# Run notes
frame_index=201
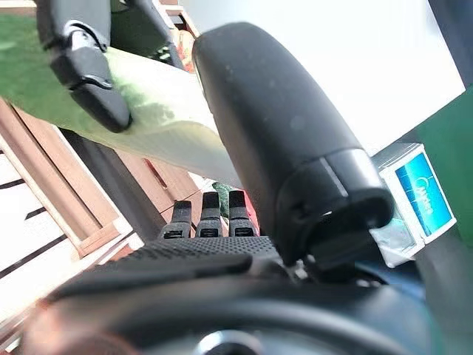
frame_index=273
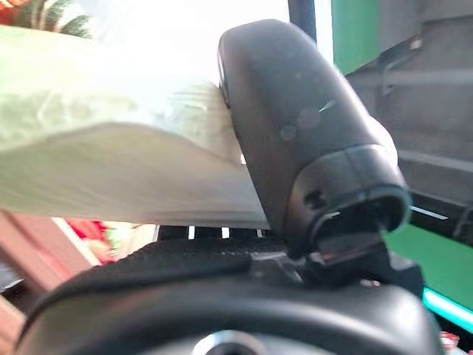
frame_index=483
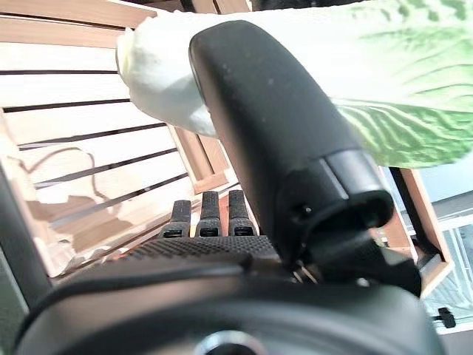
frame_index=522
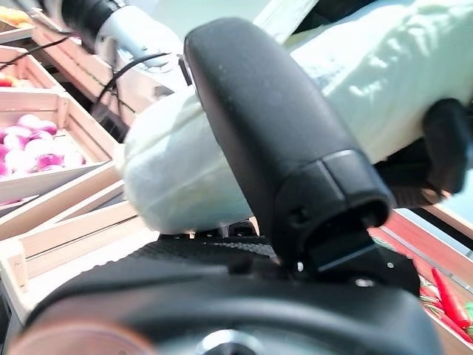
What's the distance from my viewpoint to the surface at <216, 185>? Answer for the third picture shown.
533 mm

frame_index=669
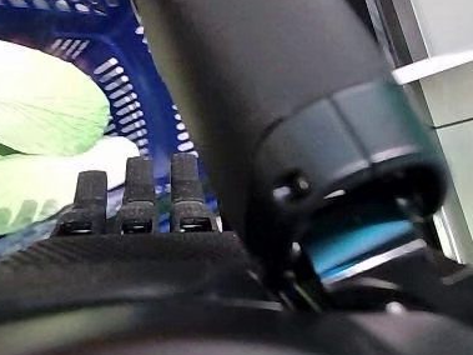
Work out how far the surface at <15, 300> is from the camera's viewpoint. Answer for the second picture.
436 mm

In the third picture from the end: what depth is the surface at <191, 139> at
570 mm

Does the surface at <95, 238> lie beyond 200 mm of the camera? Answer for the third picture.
Yes

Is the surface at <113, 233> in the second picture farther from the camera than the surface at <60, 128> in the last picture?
Yes

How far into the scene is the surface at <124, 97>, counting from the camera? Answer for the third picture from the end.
554 mm

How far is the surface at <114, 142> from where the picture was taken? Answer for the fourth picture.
720 mm

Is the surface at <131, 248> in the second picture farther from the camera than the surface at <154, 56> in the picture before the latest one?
Yes

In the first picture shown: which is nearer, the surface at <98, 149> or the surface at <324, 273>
The surface at <324, 273>

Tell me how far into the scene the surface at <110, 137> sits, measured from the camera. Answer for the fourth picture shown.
733 mm

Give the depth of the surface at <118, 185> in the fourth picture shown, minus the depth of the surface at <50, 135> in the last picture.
162 mm

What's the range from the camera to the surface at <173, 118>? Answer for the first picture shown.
163 mm

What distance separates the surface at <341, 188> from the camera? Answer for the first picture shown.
54 mm

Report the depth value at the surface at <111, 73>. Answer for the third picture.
549 mm

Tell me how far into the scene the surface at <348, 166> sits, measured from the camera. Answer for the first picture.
56 mm

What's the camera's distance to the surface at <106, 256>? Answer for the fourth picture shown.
562 mm

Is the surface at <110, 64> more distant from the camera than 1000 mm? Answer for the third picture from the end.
No

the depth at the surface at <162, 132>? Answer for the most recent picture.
526 mm

